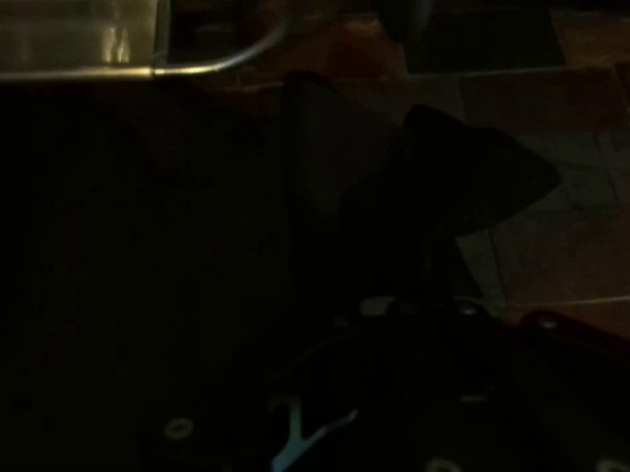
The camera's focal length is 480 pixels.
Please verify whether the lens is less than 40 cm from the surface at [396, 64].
yes

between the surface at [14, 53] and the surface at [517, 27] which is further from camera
the surface at [517, 27]

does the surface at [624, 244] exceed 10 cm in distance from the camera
yes

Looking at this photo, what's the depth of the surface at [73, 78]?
17.7 cm

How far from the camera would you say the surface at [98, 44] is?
18.3 cm

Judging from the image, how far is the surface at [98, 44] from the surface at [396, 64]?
17.4 cm

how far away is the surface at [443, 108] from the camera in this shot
28.0 cm

